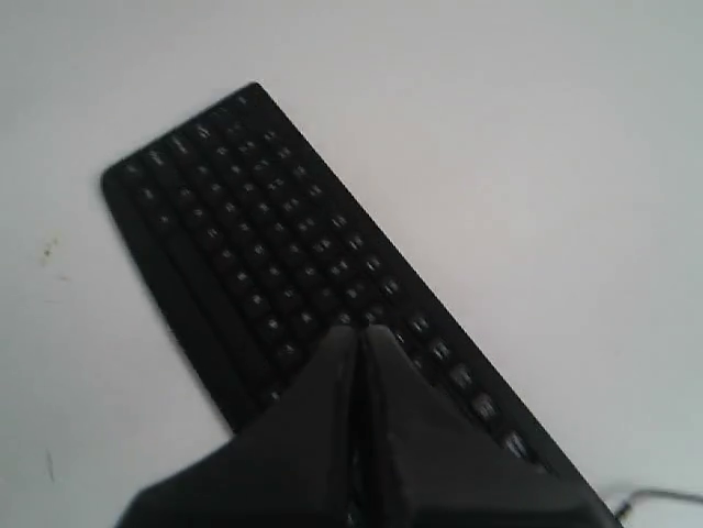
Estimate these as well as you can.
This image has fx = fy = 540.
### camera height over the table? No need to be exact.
13 inches

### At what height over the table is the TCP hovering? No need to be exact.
9 inches

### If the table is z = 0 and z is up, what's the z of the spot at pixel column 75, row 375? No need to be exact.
0 inches

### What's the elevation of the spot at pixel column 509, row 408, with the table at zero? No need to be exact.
1 inch

